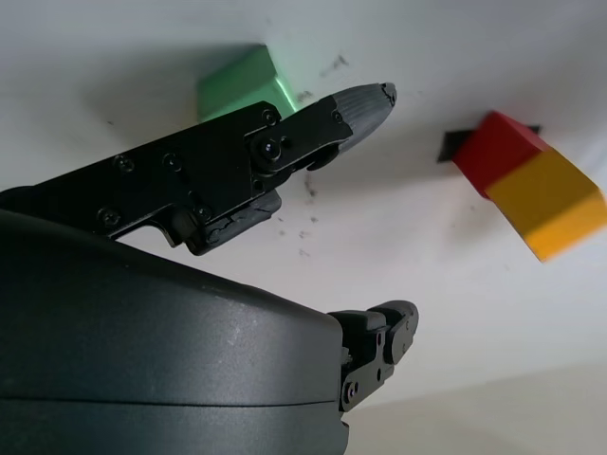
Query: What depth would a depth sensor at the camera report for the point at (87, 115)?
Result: Roughly 22.5 cm from the viewpoint.
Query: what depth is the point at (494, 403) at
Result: It's about 71.4 cm away.
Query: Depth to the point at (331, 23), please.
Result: Estimated at 21.7 cm.
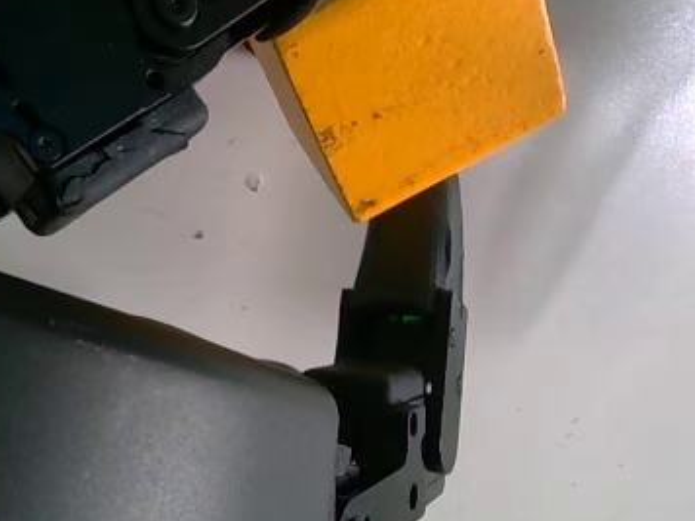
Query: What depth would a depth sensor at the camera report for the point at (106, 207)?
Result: Roughly 23.6 cm from the viewpoint.
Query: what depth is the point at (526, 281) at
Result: It's about 31.1 cm away.
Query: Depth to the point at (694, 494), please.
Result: Estimated at 42.4 cm.
